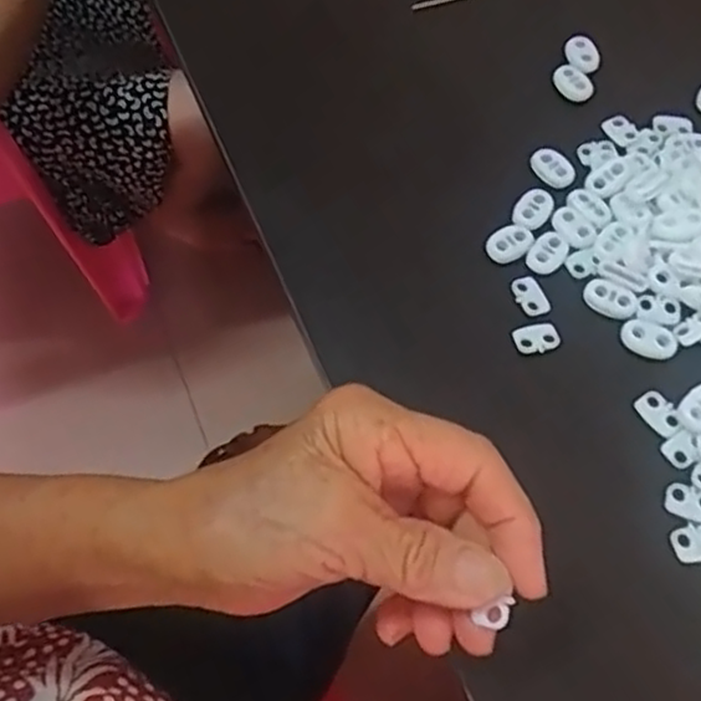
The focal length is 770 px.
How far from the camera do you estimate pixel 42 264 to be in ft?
3.83

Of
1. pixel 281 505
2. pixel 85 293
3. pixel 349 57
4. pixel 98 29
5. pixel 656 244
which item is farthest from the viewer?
pixel 85 293

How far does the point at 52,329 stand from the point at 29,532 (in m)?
1.05

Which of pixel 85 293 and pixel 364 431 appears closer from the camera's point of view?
pixel 364 431

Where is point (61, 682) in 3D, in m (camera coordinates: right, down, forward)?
(-0.136, 0.155, 0.365)

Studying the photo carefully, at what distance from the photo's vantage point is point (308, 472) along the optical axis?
0.798ft

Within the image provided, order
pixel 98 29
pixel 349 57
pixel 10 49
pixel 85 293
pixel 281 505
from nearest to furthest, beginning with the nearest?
1. pixel 281 505
2. pixel 10 49
3. pixel 349 57
4. pixel 98 29
5. pixel 85 293

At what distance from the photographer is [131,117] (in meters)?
0.82

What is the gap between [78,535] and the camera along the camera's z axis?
265mm

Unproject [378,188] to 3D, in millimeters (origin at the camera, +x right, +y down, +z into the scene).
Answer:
(36, -210, 987)

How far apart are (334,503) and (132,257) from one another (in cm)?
90.3

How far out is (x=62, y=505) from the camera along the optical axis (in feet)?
0.90

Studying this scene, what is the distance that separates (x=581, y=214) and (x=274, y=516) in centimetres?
21.3

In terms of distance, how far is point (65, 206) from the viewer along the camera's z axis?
0.94m

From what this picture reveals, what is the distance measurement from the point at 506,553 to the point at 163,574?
0.365 ft

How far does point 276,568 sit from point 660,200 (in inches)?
9.61

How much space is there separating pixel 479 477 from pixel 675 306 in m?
0.15

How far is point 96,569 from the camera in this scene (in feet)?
0.88

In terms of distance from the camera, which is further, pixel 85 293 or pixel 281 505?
pixel 85 293

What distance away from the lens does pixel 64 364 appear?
120.4 cm

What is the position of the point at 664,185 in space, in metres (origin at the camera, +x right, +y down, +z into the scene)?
(0.144, -0.076, 0.360)

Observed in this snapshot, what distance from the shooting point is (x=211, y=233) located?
1.18 metres
